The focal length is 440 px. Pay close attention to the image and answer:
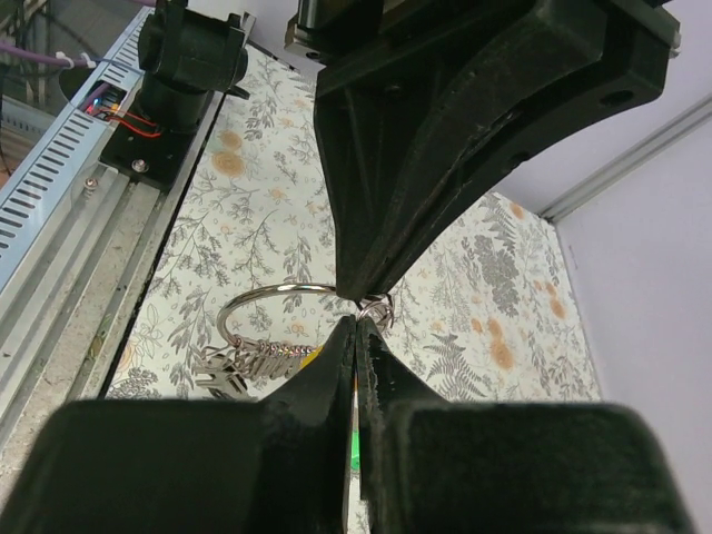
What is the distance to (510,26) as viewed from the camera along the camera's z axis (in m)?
0.09

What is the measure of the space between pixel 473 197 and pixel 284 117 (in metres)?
0.52

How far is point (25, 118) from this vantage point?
17.23 inches

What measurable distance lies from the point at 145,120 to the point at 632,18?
0.47m

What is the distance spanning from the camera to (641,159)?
2.723 ft

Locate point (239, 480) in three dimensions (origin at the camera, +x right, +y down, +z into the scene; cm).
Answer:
(-0.9, 1.5, 3.1)

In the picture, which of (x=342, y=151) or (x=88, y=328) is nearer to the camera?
(x=342, y=151)

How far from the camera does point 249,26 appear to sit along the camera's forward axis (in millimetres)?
671

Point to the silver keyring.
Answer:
(278, 288)

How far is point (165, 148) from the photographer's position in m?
0.46

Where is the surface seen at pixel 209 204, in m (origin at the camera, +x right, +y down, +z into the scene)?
(-0.163, -0.074, 0.471)

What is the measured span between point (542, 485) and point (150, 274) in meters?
0.43

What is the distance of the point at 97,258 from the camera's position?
0.38 m

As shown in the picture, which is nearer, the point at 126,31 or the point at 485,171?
the point at 485,171

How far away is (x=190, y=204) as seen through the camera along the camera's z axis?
1.502 ft

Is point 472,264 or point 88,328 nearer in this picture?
point 88,328

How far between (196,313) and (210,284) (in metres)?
0.04

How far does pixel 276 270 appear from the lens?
1.563 feet
